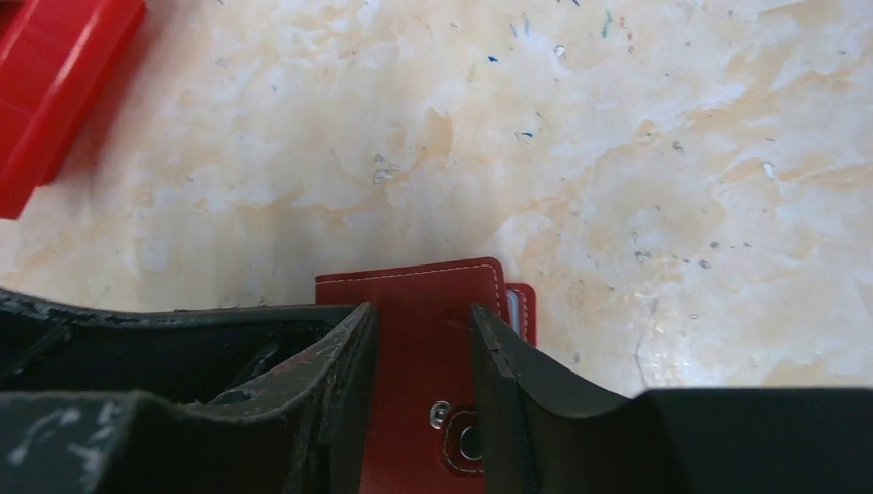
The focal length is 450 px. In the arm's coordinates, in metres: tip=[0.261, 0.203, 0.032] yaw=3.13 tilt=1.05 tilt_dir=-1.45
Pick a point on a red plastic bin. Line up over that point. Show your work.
Red plastic bin: pixel (68, 36)
Going straight down, the gripper lands at: (428, 311)
Gap right in the picture ≈ -0.139 m
Gap up in the picture ≈ 0.105 m
Picture right, in the arm's axes = (cos(yaw), sin(yaw)) = (cos(3.13), sin(3.13)) = (-1.000, 0.012)
Picture up, in the arm's axes = (-sin(yaw), cos(yaw)) = (-0.012, -1.000)
Move = gap right × picture right + gap up × picture up = -0.139 × (-1.000, 0.012) + 0.105 × (-0.012, -1.000) = (0.138, -0.107) m
Goal = tip + move = (0.261, 0.203) + (0.138, -0.107) = (0.399, 0.096) m
Distance to move = √(0.138² + (-0.107)²) = 0.175 m
Lined up already (within 0.02 m)? 0.175 ≥ 0.02, so no
